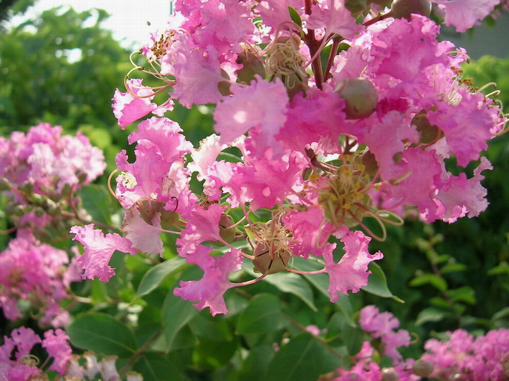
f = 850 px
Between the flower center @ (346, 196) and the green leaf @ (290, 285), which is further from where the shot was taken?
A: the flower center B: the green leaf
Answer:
B
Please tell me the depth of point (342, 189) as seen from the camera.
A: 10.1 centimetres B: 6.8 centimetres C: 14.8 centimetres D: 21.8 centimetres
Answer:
C
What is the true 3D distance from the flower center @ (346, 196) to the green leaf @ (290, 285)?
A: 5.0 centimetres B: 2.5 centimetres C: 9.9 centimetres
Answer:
C
